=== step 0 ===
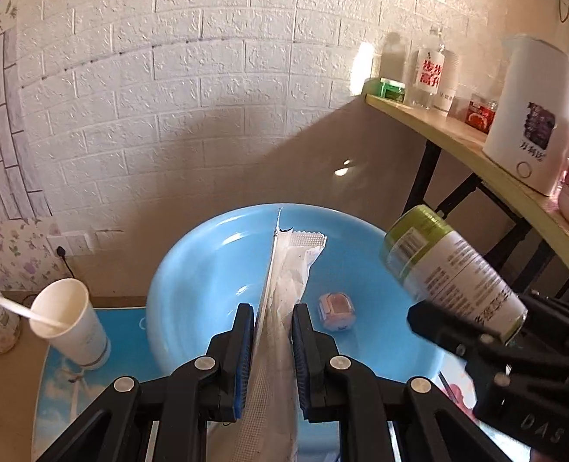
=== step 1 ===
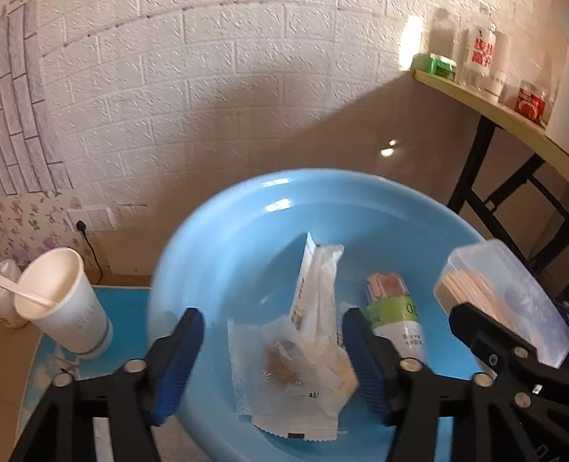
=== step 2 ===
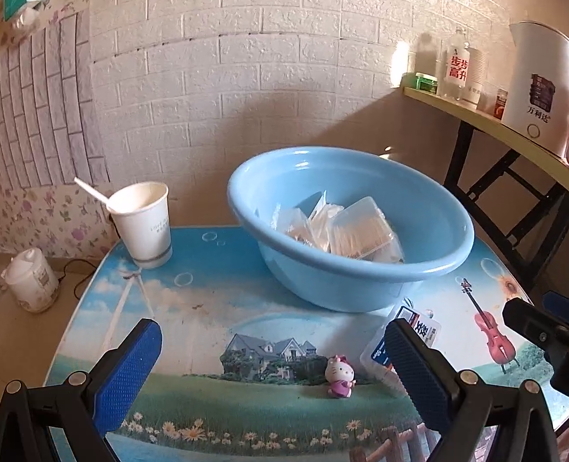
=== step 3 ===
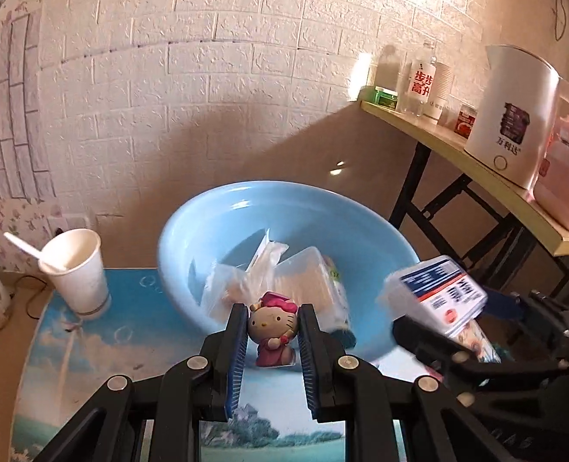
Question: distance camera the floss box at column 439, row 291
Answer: 5.5 inches

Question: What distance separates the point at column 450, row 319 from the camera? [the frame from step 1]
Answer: 4.4 inches

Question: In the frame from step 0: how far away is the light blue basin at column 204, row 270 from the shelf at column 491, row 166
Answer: 14.9 inches

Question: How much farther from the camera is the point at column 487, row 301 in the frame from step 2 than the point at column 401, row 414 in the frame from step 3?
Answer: 7.8 inches

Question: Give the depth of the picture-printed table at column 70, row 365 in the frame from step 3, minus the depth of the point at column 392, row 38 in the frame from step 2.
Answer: -13.7 inches

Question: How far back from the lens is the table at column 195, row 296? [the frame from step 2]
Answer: 10.0 inches

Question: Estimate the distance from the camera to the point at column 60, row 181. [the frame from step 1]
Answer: 22.1 inches

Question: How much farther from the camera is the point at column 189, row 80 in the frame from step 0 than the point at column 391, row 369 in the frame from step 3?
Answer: 9.4 inches

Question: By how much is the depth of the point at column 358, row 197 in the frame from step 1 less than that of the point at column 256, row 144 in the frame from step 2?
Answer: 17.9 inches

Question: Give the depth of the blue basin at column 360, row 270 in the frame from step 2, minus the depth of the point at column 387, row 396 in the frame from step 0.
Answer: 3.8 inches

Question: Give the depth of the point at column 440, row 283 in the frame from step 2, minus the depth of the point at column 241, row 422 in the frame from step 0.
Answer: 8.2 inches

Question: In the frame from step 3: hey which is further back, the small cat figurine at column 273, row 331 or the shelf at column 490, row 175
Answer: the shelf

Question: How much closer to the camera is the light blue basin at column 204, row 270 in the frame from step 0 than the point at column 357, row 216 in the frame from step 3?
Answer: 2.9 inches

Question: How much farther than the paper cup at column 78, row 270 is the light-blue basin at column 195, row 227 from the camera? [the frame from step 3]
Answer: 3.1 inches

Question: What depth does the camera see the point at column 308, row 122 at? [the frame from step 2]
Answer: 26.4 inches

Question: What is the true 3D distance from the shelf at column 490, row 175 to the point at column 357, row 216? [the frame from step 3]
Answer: 8.1 inches

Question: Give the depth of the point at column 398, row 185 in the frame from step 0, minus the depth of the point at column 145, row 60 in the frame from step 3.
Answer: 11.6 inches

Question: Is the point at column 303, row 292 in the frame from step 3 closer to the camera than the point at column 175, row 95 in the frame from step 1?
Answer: yep

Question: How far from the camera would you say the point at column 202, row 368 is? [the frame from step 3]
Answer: 2.9 inches

